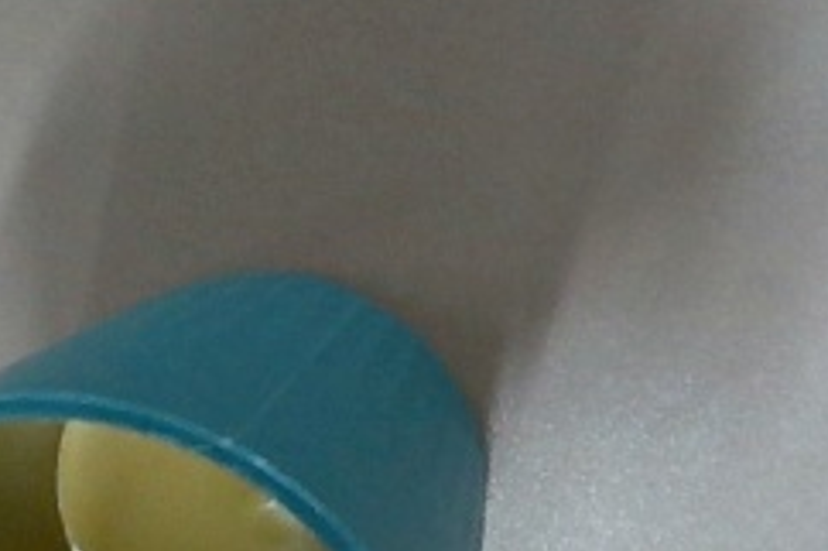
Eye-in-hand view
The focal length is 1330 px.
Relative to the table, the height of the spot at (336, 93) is 0.0 centimetres.
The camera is 21.3 centimetres above the table.
